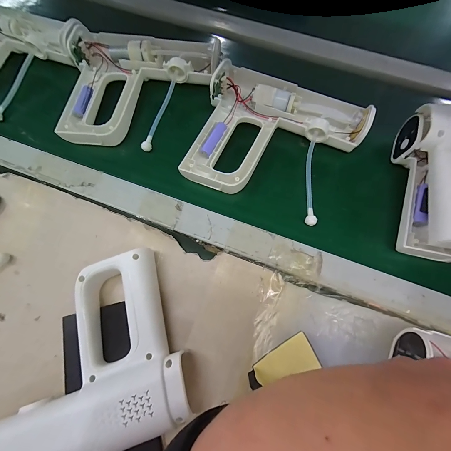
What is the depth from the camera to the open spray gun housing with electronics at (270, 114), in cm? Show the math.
Edge pixels: (211, 76), (367, 134)
Actual size across the line of sight ≈ 22.2 cm
Size in the image = √((367 - 211)² + (134 - 76)²) = 166 px
Focal length ≈ 240 px
Depth = focal length × actual size / size in the image = 240 × 22.2 / 166 = 32.1 cm
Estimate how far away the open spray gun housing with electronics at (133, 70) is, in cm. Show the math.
Edge pixels: (61, 43), (219, 43)
Actual size across the line of sight ≈ 22.4 cm
Size in the image = 219 - 61 = 158 px
Depth = focal length × actual size / size in the image = 240 × 22.4 / 158 = 34.0 cm
